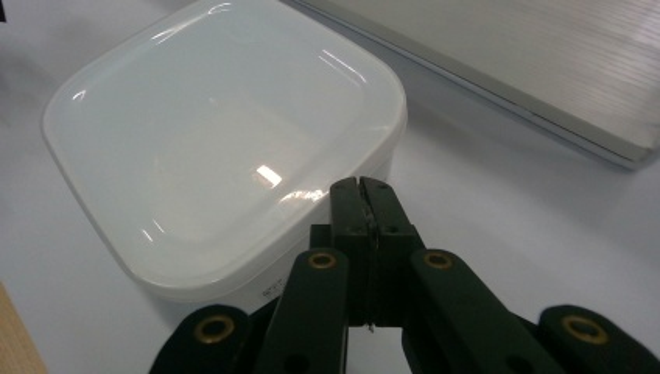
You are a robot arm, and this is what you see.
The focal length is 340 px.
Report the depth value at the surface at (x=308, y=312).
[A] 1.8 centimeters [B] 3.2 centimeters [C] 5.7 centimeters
C
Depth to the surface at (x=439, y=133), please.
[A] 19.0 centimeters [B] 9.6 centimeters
A
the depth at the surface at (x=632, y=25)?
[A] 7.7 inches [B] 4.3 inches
A
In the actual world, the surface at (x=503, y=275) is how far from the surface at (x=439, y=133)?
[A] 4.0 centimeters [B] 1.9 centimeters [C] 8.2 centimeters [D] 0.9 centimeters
C
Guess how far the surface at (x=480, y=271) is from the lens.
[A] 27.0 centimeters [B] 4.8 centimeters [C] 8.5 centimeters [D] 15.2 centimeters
D
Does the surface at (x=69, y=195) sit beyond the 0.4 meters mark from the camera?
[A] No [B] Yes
A
